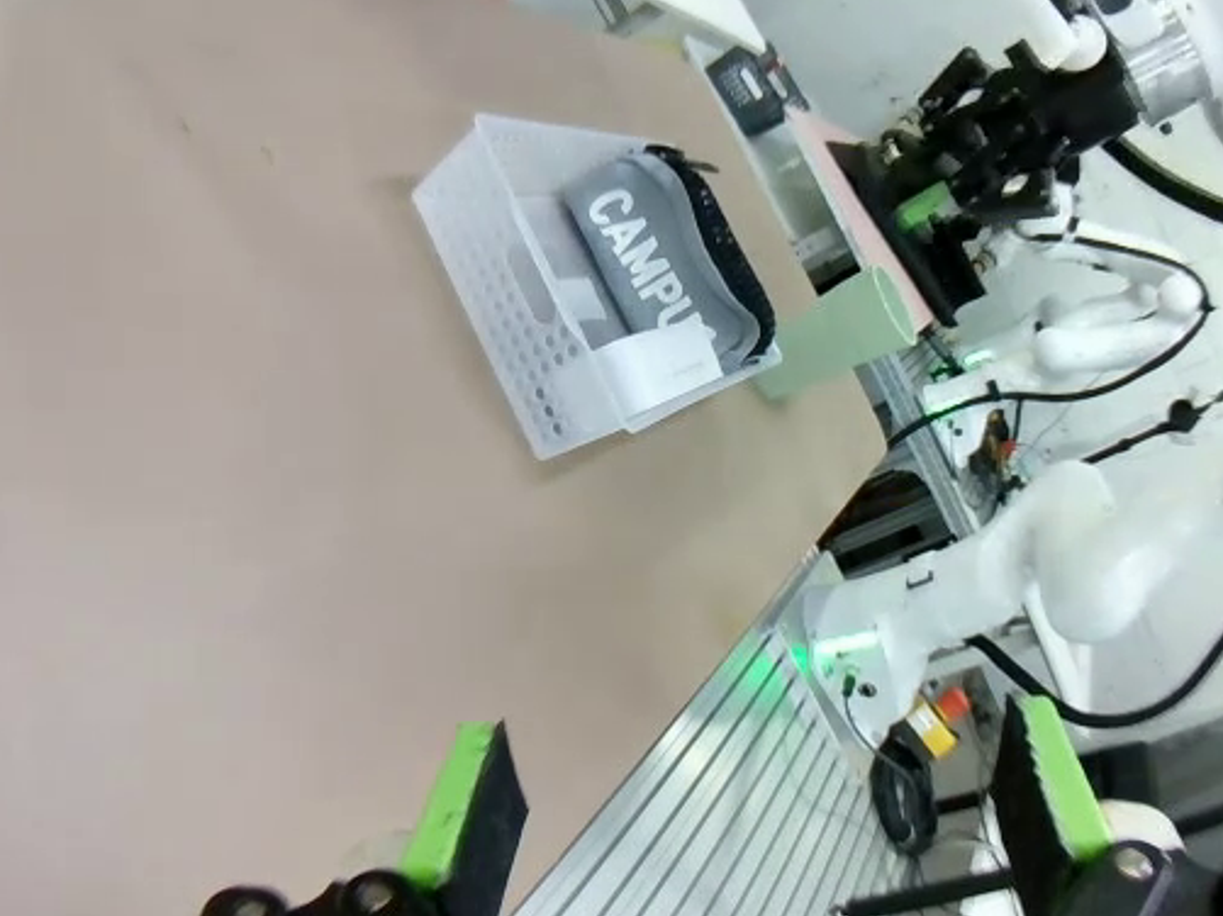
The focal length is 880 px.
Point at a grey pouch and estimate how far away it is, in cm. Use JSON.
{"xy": [671, 259], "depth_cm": 69.9}
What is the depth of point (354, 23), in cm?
54.5
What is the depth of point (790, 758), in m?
0.922
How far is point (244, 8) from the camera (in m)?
0.453
